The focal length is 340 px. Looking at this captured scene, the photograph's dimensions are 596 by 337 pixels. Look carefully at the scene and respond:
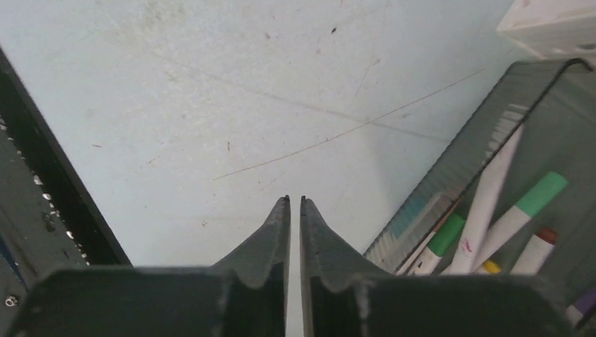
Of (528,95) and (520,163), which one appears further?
(520,163)

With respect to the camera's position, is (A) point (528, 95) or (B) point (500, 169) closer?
(A) point (528, 95)

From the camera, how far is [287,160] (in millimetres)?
231

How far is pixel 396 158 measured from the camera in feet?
0.739

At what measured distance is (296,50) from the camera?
0.209 metres

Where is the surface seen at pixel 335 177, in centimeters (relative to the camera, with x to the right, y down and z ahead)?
(2.5, 0.6, 23.2)

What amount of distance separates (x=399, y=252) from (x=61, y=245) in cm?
25.3

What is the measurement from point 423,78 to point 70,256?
0.291 meters

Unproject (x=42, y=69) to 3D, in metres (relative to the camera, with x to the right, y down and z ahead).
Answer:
(-0.172, -0.067, 0.224)

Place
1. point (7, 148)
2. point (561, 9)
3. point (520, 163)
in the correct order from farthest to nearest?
point (7, 148) → point (520, 163) → point (561, 9)

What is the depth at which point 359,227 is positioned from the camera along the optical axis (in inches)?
9.54

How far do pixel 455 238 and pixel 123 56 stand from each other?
0.820 feet

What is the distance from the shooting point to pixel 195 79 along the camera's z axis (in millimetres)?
219

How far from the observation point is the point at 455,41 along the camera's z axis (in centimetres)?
20.2

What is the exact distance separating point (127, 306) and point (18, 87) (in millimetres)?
273

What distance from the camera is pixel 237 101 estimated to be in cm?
22.1

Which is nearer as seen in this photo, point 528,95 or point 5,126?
point 528,95

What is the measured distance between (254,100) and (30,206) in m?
0.192

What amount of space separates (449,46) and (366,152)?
81 mm

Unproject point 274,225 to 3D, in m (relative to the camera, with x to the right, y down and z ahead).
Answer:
(-0.008, 0.018, 0.107)

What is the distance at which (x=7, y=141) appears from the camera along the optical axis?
0.238 m

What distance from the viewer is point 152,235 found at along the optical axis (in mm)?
256

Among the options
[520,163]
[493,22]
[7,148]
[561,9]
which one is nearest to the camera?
[561,9]
